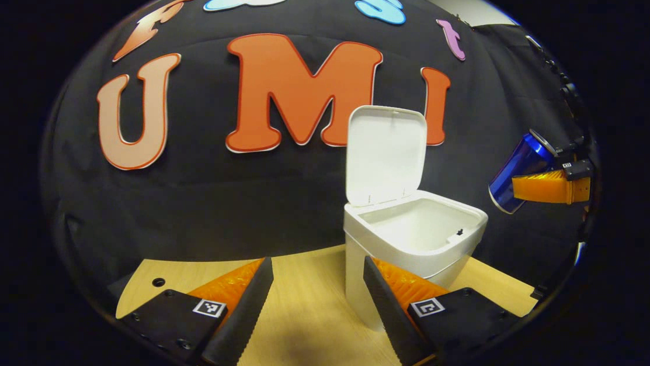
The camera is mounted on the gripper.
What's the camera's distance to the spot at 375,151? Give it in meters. The camera is 0.124 m from the spot at 375,151.
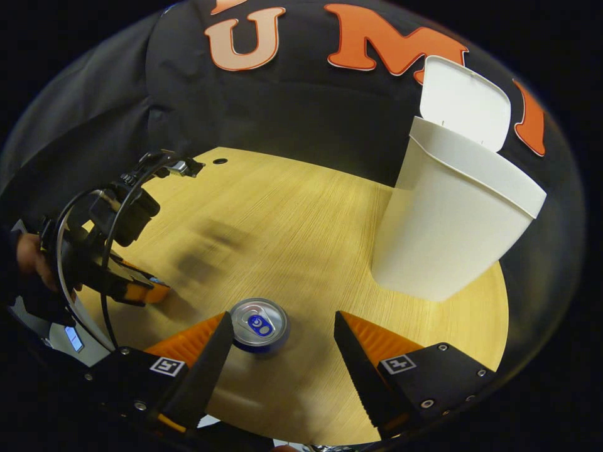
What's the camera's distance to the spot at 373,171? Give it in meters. The camera is 0.554 m from the spot at 373,171.
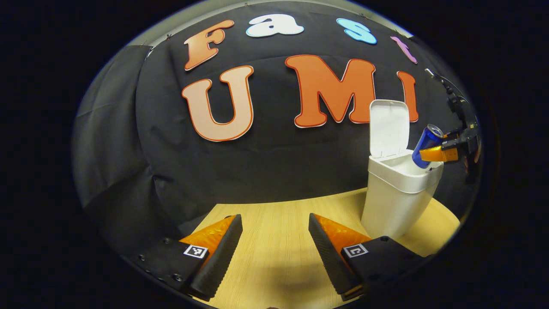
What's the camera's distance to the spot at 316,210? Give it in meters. The camera is 0.230 m from the spot at 316,210.
